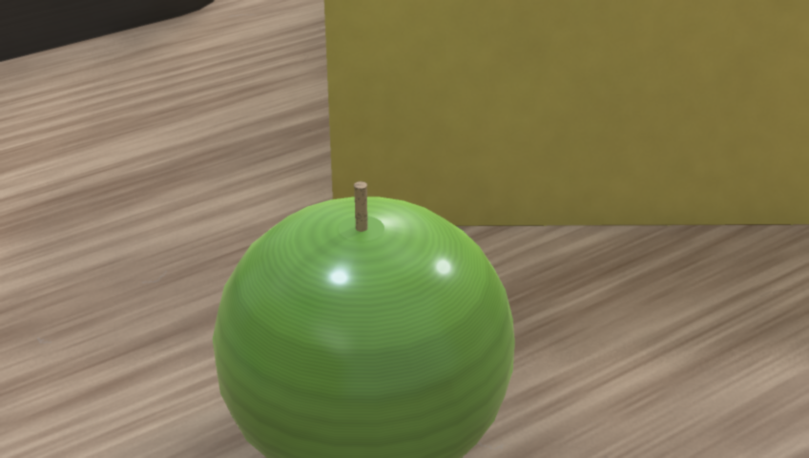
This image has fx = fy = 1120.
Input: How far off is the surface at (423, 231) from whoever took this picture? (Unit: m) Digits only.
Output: 0.227
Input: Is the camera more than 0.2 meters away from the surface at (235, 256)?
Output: yes
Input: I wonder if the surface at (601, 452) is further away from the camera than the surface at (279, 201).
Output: no
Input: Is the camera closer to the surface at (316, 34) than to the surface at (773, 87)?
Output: no
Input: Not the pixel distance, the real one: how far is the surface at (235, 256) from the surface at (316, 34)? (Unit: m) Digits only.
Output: 0.151
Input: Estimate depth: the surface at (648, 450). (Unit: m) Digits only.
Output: 0.255
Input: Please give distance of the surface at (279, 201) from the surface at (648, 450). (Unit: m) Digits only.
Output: 0.141
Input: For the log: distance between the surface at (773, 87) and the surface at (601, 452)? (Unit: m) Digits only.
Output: 0.117
